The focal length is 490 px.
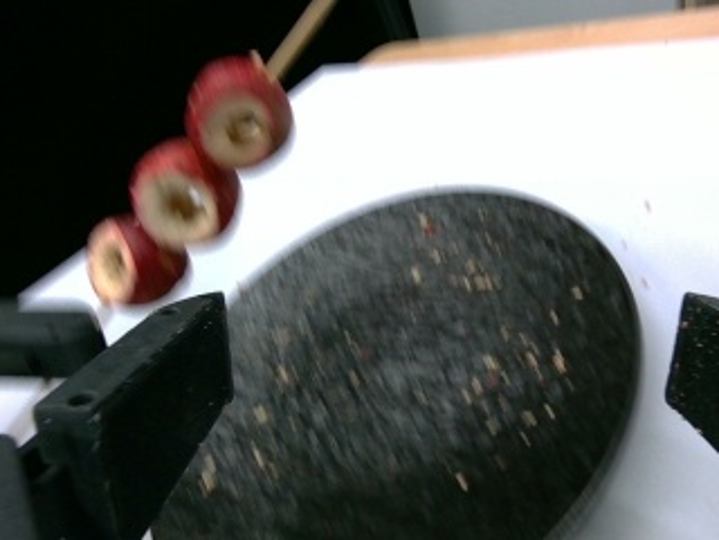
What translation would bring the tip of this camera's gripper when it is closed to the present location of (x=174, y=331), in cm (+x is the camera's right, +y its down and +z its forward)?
(-4.8, 0.3, -3.2)

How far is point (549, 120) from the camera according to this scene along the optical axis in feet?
1.00

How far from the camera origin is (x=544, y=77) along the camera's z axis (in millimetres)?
348

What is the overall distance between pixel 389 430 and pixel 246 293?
12.8cm

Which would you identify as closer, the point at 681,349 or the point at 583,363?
the point at 681,349

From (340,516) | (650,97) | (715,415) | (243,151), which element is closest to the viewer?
(715,415)

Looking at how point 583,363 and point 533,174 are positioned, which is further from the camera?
point 533,174

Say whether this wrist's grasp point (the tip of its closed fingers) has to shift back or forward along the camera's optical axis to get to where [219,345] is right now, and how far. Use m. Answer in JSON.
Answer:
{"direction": "back", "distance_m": 0.023}

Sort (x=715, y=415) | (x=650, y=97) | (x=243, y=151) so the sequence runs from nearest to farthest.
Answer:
(x=715, y=415) → (x=243, y=151) → (x=650, y=97)

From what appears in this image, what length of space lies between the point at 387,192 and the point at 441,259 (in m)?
0.11

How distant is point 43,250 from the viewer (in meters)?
1.05

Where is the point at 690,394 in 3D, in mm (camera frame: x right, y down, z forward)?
(56, 21, 77)

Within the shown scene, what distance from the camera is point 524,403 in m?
0.17

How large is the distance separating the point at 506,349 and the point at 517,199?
0.265ft

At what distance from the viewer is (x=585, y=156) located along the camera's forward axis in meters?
0.26

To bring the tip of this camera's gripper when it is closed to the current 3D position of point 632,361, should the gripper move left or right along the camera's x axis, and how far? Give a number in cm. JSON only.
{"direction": "right", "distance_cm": 6.7}

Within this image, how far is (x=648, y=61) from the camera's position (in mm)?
300

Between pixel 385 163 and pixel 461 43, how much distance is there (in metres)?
0.22

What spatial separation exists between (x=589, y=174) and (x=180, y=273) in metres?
0.21

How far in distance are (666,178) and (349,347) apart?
173 millimetres

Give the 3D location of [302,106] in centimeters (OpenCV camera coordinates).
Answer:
(-6.4, -18.6, 56.4)

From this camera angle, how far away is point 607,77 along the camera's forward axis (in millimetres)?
309

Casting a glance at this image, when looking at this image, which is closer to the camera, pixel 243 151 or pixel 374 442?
pixel 243 151

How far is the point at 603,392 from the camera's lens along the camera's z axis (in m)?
0.15

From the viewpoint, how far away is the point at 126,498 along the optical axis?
2.53 inches

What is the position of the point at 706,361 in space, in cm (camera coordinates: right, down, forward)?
(5.6, 1.5, 7.3)

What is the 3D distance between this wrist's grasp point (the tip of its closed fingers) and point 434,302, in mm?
115
